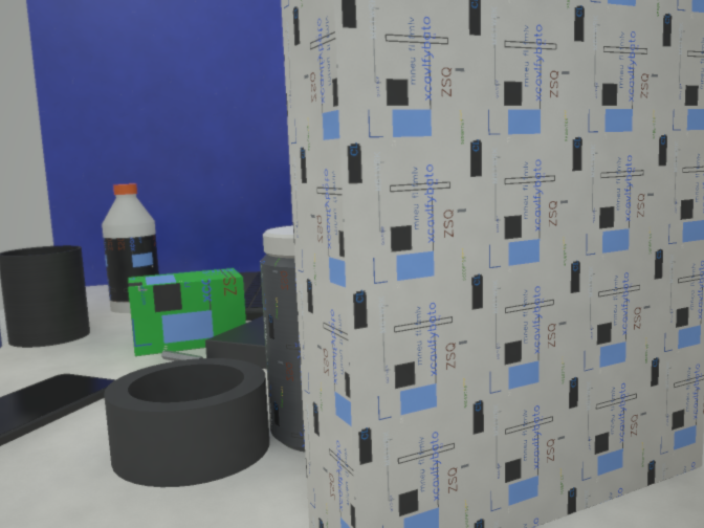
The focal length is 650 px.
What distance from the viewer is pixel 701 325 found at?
37.3 centimetres

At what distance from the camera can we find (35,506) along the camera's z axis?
0.374 metres

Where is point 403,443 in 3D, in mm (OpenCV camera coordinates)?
(23, 80, 290)

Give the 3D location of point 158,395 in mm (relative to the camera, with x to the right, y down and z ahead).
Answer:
(-138, 94, 462)

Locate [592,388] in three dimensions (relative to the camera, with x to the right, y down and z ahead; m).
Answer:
(0.126, 0.065, 0.340)

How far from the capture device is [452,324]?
0.964 ft

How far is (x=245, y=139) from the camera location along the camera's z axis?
3.633 feet

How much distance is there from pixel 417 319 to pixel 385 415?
4.4 centimetres

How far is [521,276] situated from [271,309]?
0.175 metres

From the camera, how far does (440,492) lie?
0.993 ft

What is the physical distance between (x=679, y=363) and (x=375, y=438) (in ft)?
0.644

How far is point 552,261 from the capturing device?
316mm

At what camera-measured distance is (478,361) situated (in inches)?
11.94

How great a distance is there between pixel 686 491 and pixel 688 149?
18.9 cm

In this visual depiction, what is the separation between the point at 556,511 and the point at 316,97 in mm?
242

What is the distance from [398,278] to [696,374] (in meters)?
0.213

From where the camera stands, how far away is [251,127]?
1.107 metres

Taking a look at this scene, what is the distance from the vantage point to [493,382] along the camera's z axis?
1.014ft
